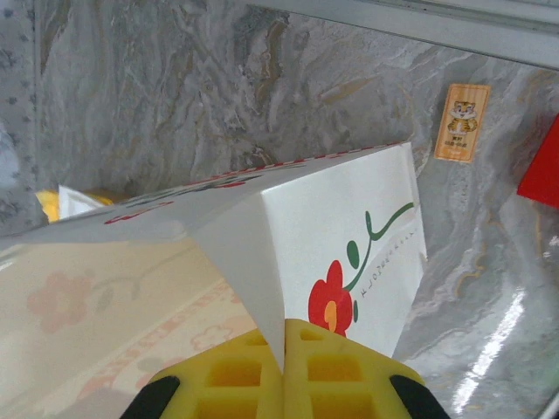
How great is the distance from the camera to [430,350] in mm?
341

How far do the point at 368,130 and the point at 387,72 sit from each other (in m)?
0.05

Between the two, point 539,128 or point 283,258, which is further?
point 539,128

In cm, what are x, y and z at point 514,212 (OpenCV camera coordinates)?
(19.5, 0.2, 28.2)

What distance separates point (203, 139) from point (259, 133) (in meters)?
0.07

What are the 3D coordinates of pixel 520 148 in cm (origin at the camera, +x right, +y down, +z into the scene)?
(19.1, -4.9, 26.9)

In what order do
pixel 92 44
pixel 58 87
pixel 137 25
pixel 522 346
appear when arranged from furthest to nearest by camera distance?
1. pixel 58 87
2. pixel 92 44
3. pixel 137 25
4. pixel 522 346

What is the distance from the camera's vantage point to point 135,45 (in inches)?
15.75

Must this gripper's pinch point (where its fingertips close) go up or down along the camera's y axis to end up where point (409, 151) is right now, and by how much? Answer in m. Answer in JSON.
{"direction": "up", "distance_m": 0.085}

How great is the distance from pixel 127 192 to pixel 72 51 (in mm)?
196

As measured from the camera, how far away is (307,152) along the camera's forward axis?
0.34m

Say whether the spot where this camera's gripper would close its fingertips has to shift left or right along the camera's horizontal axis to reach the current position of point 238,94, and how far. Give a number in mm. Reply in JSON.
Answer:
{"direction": "left", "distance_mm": 46}

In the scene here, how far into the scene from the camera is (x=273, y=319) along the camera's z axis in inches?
3.51

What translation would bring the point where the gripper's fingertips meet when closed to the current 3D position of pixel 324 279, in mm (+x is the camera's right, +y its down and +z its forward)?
(15, -10, 32)

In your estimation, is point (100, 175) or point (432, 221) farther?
point (100, 175)

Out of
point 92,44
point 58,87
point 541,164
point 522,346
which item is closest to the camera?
point 541,164

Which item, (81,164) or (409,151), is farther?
(81,164)

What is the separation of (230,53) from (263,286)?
32.3 centimetres

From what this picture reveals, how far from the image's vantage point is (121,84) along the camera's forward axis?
1.386 feet

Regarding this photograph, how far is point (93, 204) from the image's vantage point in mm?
389

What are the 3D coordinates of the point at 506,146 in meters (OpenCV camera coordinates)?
(0.182, -0.051, 0.273)

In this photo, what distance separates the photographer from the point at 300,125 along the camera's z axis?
0.34 meters

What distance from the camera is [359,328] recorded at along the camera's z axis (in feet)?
0.50

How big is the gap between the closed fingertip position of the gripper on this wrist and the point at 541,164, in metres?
0.24

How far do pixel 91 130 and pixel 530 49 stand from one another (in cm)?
49.5

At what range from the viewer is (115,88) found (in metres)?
0.43
